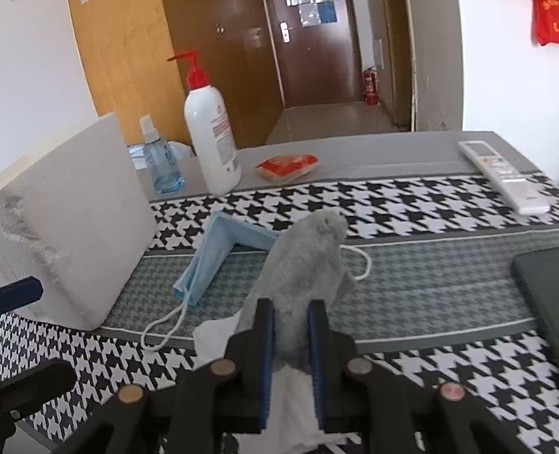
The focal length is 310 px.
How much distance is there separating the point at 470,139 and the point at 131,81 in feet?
4.964

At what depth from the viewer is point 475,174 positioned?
339 millimetres

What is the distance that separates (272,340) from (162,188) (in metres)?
0.406

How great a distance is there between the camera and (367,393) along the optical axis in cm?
6.8

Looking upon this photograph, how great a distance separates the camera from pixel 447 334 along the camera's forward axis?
0.182m

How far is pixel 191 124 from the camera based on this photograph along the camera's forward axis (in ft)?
1.164

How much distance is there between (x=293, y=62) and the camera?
3.364m

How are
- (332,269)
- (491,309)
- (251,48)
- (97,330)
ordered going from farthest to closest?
(251,48) > (97,330) > (491,309) > (332,269)

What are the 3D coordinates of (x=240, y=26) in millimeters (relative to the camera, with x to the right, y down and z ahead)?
(-334, -1666, 2133)

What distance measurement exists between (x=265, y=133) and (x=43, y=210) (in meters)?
2.723

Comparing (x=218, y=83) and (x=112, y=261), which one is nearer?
(x=112, y=261)

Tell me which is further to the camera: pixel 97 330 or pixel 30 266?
pixel 97 330

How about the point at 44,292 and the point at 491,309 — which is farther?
the point at 44,292

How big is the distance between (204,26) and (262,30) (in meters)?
1.638

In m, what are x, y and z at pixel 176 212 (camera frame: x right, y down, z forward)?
(-0.141, -0.020, 0.401)

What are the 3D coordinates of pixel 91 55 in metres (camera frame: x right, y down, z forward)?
(-1.016, -0.918, 1.216)

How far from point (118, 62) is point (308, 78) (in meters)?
2.698

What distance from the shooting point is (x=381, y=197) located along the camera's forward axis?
0.337m

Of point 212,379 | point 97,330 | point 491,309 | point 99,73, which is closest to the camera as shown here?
point 212,379

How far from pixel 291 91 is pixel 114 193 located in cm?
371.9

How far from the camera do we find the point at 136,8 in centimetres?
106.4

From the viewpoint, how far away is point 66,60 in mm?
1126

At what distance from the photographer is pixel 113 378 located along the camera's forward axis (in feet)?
0.654
